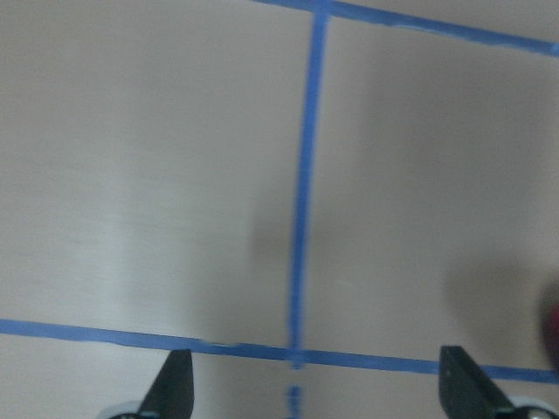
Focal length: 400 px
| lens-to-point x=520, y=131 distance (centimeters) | 28 |
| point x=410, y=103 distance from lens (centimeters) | 27 |
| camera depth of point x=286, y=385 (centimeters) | 29 |
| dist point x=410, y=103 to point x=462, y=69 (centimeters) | 4 |
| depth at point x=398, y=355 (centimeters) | 29 |
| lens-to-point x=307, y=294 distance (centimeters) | 29 |
